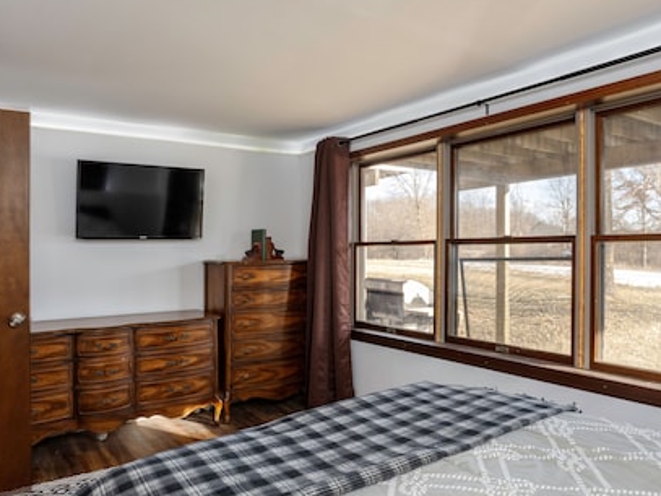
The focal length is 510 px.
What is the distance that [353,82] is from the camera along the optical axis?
3102mm

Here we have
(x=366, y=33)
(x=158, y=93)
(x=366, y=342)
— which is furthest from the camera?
(x=366, y=342)

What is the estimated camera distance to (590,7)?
2.21 meters

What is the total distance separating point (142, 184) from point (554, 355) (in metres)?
3.04

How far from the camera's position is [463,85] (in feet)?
10.5

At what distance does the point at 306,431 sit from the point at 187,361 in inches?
87.6

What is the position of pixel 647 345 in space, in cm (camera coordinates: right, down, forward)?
(153, 47, 259)

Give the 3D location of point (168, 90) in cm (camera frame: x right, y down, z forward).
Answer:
(-102, -98, 315)

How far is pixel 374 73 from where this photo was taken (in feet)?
9.76

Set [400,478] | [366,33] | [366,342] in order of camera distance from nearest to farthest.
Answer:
1. [400,478]
2. [366,33]
3. [366,342]

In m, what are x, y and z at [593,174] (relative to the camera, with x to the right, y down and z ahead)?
(1.36, -0.38, 2.76)

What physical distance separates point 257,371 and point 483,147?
2349 millimetres

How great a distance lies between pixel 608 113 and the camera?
274 centimetres

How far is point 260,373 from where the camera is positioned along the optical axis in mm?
4059

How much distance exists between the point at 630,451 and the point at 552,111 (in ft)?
6.10

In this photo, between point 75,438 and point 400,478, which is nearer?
point 400,478

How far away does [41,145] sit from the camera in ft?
11.9

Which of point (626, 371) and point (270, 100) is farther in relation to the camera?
point (270, 100)

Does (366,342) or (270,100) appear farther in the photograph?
(366,342)

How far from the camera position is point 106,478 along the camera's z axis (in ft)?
4.45

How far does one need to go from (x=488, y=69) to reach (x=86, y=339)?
2960mm

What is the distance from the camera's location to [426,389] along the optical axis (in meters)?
2.23

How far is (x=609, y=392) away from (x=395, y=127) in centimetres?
211
